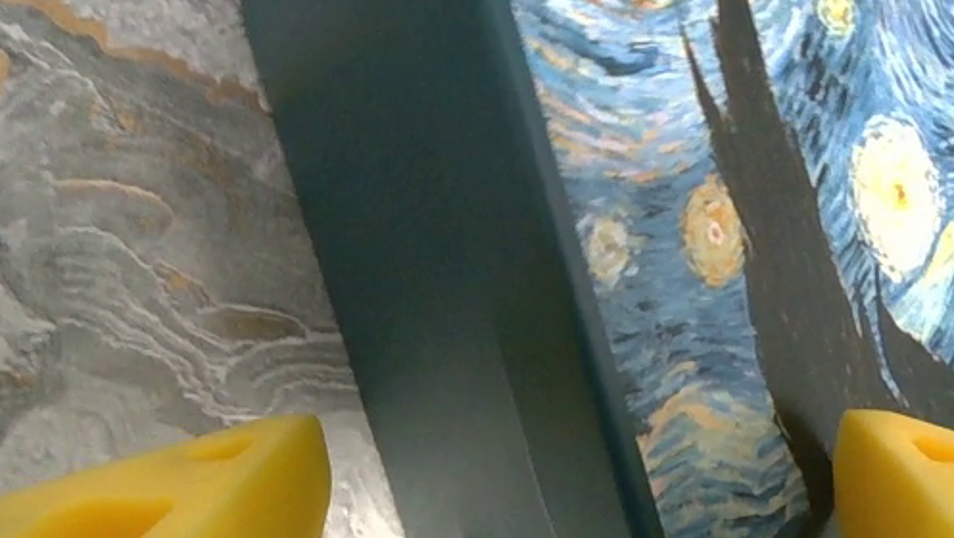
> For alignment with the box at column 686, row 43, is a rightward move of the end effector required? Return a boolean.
True
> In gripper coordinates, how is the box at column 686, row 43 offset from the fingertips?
Right by 12 mm, up by 49 mm, forward by 14 mm
